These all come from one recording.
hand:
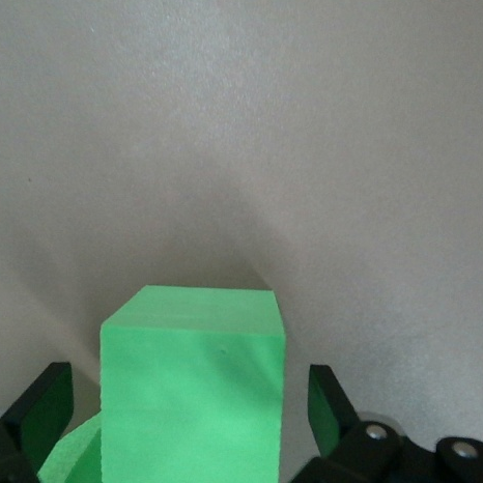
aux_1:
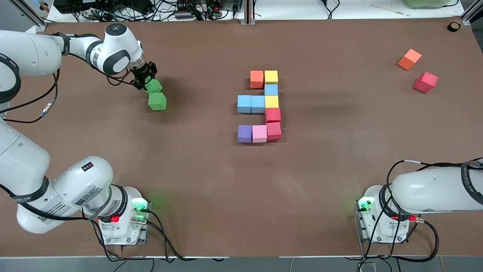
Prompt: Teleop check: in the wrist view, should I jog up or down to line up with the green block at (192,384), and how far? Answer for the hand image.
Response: Shift 1.8 cm up to line up.

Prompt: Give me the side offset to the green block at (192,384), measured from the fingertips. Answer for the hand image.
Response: 0.3 cm right.

